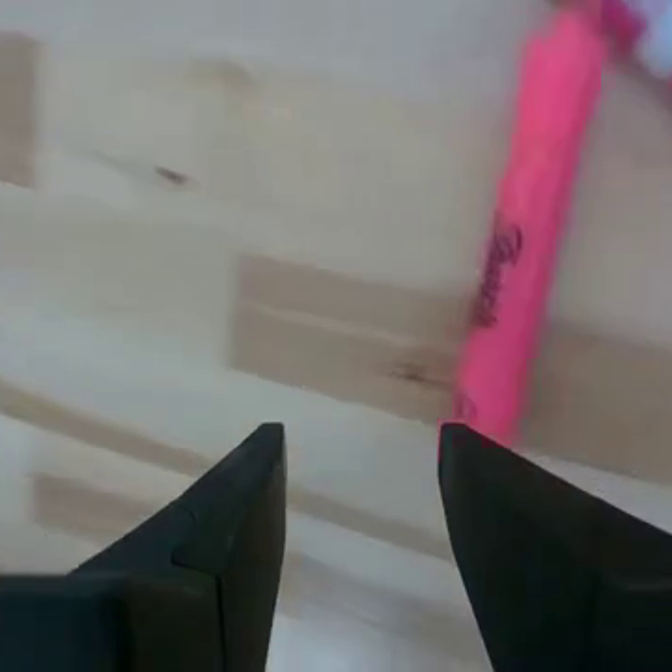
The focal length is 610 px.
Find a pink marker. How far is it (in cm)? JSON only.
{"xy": [566, 56], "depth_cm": 12.8}
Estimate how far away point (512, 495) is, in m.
0.08
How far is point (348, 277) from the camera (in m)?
0.17
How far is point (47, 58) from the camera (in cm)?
18.0
